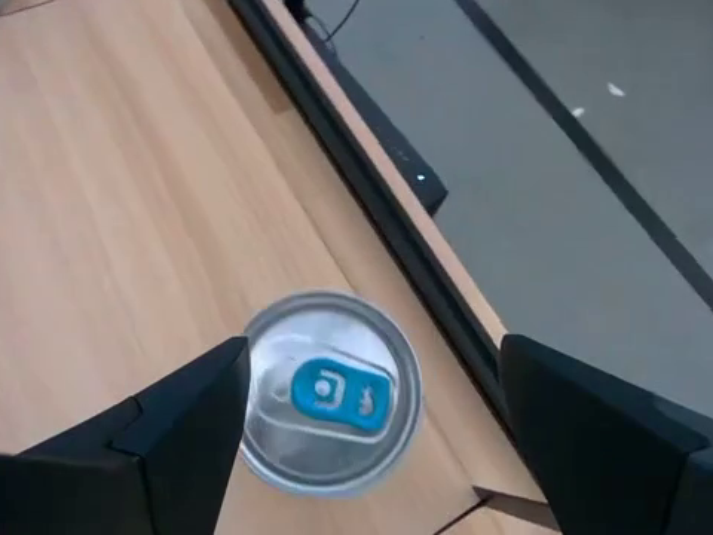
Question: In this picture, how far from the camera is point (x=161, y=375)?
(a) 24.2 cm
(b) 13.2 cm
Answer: a

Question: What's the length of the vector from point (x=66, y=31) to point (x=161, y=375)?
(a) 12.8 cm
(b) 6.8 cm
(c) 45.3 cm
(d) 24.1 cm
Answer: d

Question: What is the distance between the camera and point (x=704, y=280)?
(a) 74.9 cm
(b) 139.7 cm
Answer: b

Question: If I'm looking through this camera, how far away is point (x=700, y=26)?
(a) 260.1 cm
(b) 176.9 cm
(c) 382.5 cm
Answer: b

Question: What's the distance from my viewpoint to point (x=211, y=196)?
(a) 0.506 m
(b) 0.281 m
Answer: b

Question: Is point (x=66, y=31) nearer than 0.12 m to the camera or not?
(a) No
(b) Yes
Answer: a

